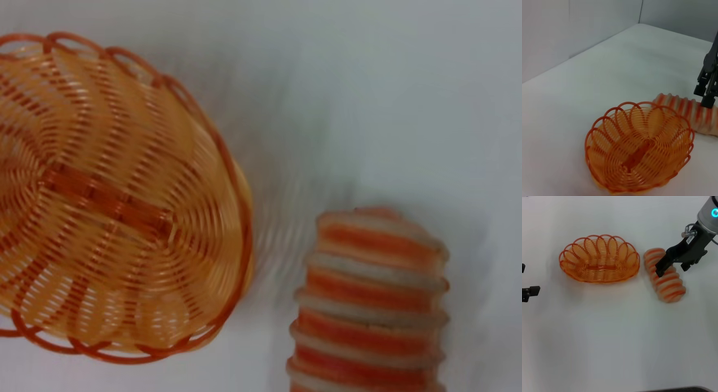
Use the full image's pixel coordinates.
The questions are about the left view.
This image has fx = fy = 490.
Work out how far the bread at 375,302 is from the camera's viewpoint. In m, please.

0.190 m

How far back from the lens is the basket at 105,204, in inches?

10.0 in

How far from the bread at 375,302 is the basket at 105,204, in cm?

14.5 cm

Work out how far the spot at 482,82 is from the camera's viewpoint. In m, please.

0.221 m

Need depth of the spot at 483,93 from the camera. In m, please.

0.220 m

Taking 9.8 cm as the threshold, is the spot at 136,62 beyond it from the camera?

yes

